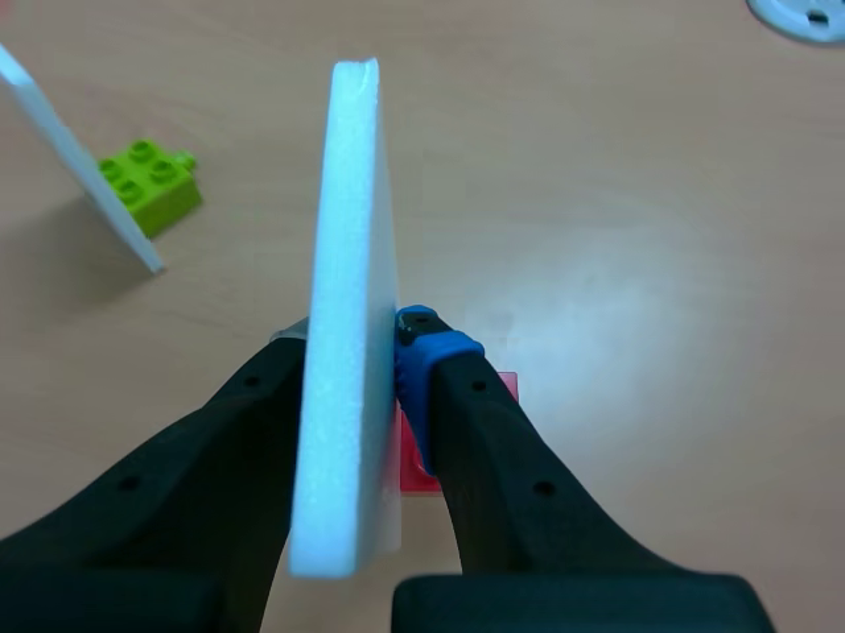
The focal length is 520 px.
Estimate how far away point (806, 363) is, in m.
0.22
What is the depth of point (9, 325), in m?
0.21
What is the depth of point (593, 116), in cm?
27.5
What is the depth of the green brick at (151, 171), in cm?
22.0
